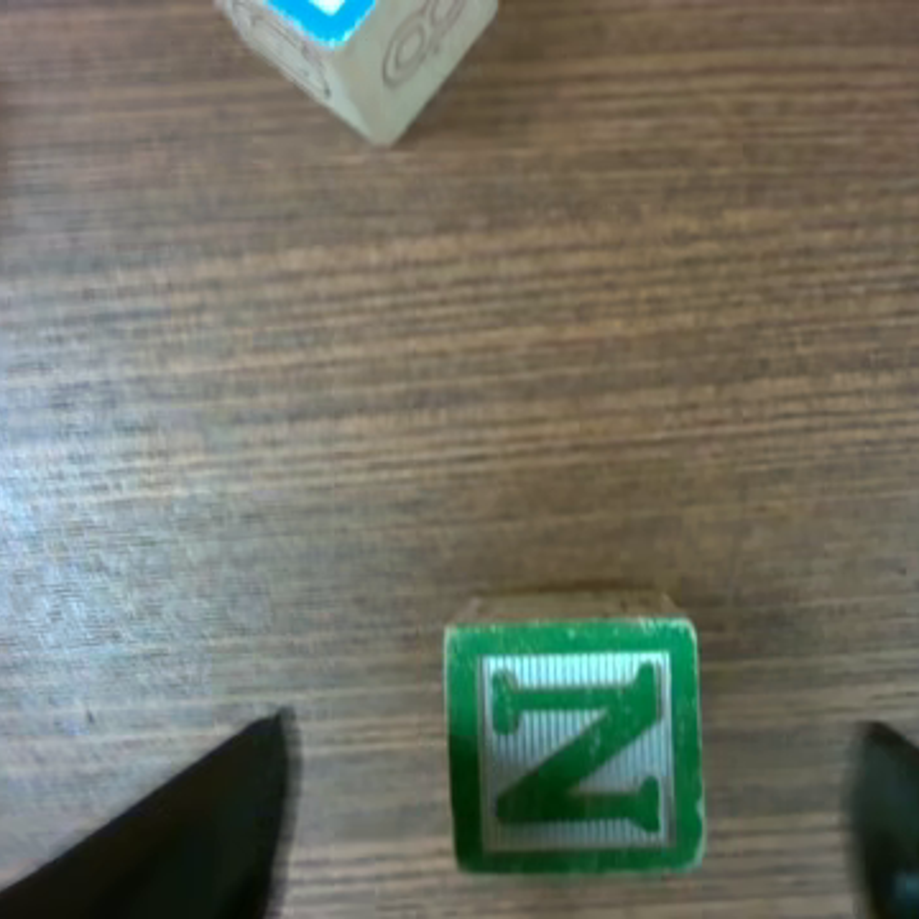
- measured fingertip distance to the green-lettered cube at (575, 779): 0.003 m
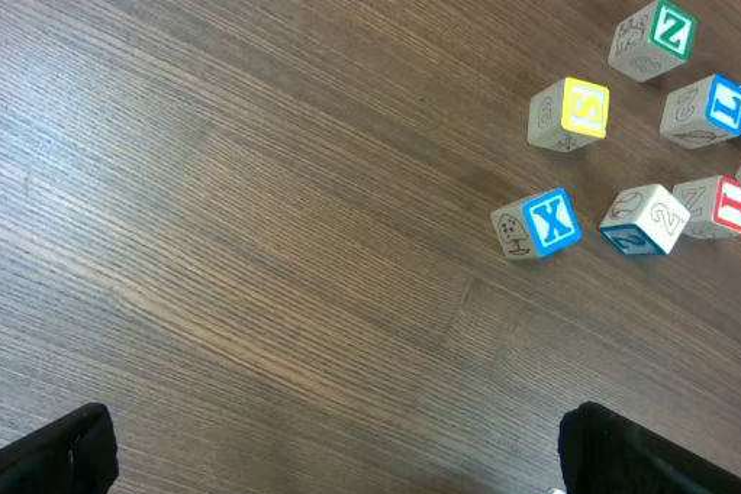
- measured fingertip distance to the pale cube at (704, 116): 0.316 m
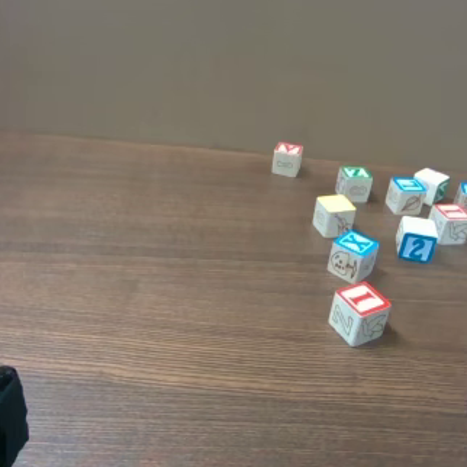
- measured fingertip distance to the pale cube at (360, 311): 0.242 m
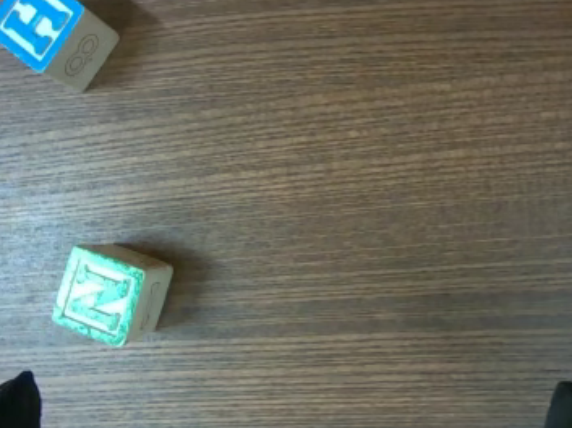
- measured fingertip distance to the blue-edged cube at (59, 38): 0.162 m
